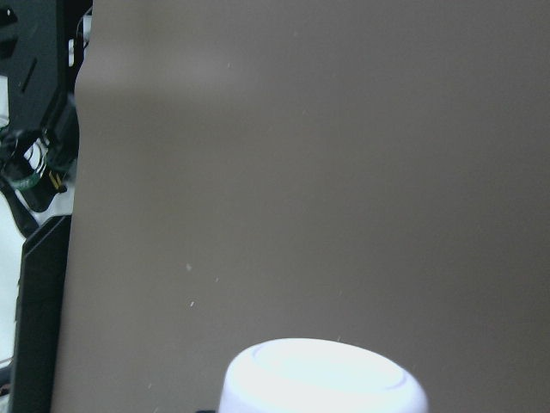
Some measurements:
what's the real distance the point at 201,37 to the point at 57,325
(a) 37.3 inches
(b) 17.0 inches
b
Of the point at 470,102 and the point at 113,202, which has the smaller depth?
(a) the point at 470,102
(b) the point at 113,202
a
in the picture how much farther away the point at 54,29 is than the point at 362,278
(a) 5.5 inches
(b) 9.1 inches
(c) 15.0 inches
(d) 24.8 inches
a
